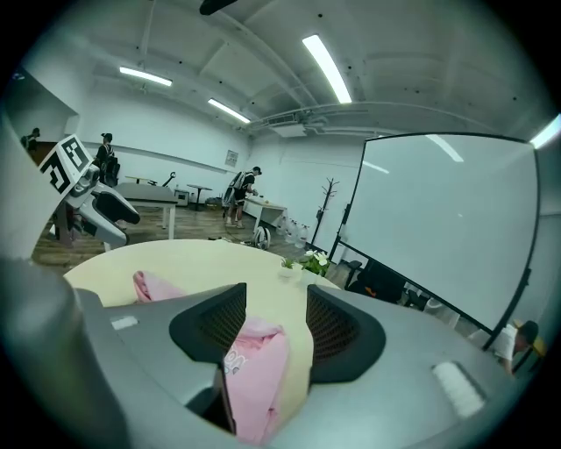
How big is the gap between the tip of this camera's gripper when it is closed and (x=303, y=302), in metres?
0.39

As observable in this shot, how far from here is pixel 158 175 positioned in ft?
9.87

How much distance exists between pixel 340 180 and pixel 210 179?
4.08 metres

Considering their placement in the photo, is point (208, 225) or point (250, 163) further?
point (250, 163)

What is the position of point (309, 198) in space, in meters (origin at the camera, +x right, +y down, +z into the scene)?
(0.792, -0.533, 3.221)

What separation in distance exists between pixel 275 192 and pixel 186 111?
3.80 metres

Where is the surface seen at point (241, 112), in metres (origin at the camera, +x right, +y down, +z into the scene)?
(-1.026, -3.025, 3.071)

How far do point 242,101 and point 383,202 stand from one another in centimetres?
407.4

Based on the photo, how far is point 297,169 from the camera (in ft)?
11.55

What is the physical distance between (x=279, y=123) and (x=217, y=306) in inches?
151.41

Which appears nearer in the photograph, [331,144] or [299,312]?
[299,312]

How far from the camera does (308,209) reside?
3225 millimetres

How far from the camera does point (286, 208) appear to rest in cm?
367.3

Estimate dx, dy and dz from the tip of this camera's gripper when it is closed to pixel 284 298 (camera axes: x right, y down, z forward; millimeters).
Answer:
(28, 208, 295)

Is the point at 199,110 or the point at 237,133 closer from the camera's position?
the point at 199,110

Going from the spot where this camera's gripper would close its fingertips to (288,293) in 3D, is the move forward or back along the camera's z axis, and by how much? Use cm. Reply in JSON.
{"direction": "forward", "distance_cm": 32.7}

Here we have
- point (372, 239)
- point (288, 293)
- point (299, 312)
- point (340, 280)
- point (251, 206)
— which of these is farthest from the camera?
point (251, 206)

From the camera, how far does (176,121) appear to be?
2785 mm

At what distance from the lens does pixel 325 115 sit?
2426mm

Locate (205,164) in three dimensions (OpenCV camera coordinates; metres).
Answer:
(-2.417, -1.858, 3.929)

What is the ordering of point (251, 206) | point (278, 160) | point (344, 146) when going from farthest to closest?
point (251, 206) > point (278, 160) > point (344, 146)

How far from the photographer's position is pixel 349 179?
8.610 feet

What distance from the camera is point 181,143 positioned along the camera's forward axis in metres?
3.17

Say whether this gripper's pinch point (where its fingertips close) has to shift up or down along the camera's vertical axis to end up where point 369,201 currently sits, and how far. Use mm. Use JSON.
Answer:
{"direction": "up", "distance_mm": 187}

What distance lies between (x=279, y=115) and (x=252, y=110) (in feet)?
3.70

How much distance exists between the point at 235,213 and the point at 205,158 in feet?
7.59

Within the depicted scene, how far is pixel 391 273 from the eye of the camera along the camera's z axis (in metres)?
0.98
